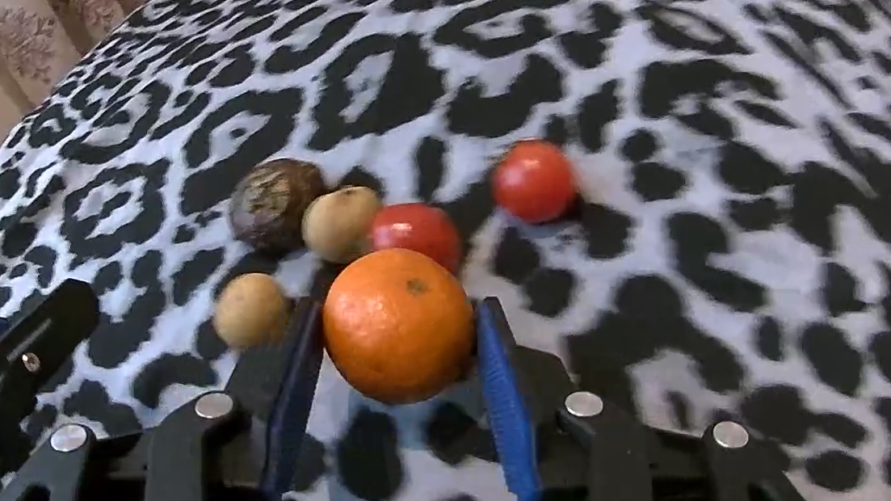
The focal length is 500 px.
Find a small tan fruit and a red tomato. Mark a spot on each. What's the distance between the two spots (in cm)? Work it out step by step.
Small tan fruit: at (334, 225), depth ≈ 16.6 cm
Red tomato: at (531, 181), depth ≈ 15.3 cm
Difference in the image plane ≈ 6.5 cm
Depth difference = 16.6 − 15.3 = 1.3 cm
Distance = √(difference in the image plane² + depth difference²) = √(6.5² + 1.3²) = 6.6 cm
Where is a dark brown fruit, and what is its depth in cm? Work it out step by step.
Location: (271, 199)
Edges: (254, 248), (294, 160)
Size in pixels = √((294 − 254)² + (248 − 160)²) = 97 px
True size ≈ 3.7 cm
Distance from the camera = focal length × true size / size in pixels = 500 × 3.7 / 97 = 19.1 cm
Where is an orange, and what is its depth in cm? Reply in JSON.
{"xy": [397, 316], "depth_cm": 10.7}
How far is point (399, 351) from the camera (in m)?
0.10
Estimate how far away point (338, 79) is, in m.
0.24
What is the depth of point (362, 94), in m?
0.23
